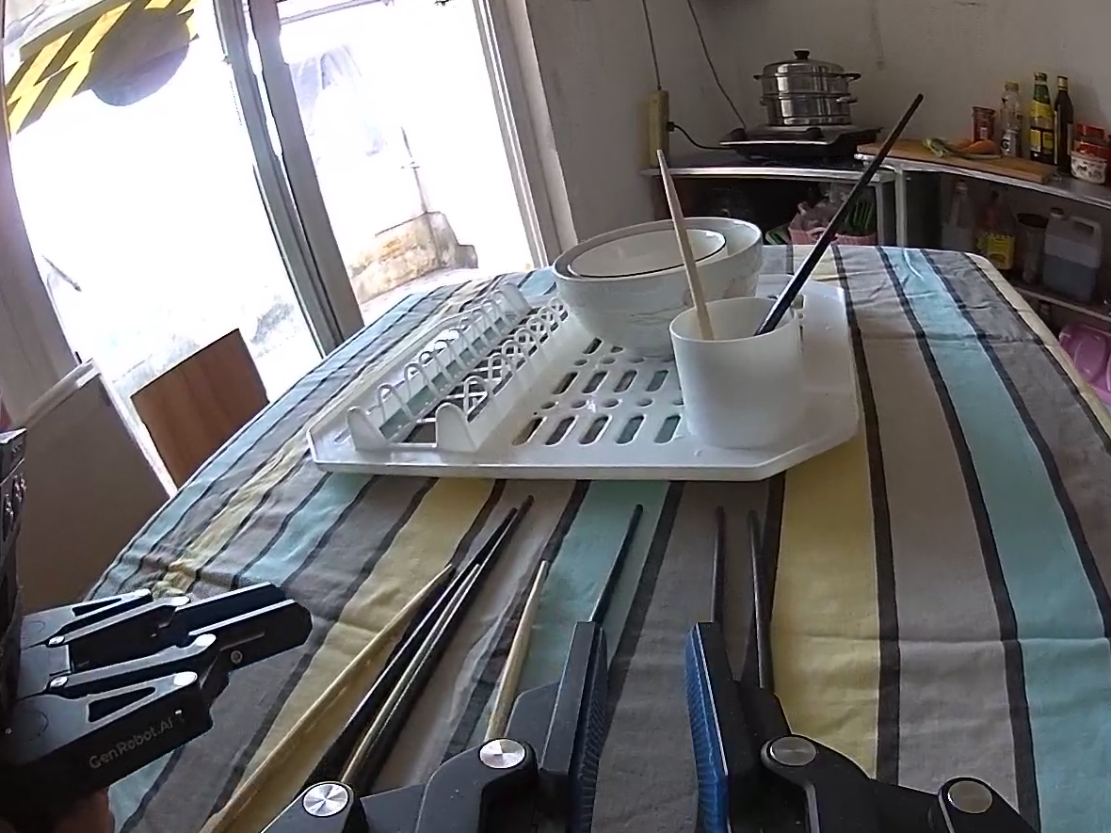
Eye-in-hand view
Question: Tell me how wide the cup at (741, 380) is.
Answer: 64mm

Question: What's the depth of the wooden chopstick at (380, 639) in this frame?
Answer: 245mm

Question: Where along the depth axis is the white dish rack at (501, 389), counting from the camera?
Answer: 381mm

